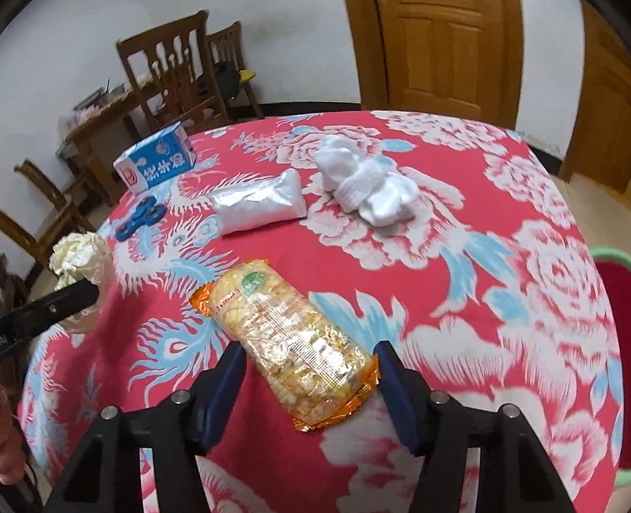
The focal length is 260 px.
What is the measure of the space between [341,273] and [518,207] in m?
0.167

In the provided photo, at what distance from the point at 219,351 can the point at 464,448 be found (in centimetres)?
13.4

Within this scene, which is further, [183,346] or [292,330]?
[183,346]

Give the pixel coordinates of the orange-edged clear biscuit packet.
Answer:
(292, 341)

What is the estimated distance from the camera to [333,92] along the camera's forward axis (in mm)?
1557

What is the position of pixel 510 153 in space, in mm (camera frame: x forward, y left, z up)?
(227, -228, 126)

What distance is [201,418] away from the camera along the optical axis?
6.2 cm

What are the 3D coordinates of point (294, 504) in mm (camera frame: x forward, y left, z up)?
(79, 9, -112)

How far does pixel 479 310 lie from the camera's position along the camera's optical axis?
0.125m

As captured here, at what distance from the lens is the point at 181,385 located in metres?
0.127

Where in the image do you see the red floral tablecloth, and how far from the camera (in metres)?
(500,247), 0.149 metres

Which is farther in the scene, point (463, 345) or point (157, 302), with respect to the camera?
point (157, 302)

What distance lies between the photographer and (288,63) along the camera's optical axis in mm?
1501

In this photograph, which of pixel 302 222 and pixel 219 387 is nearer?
pixel 219 387

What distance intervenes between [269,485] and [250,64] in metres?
2.289

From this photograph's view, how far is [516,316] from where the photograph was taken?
0.381ft

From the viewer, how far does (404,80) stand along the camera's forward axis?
1.433 meters

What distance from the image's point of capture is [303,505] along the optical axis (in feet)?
0.256

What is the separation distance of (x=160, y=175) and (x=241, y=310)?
29.4cm
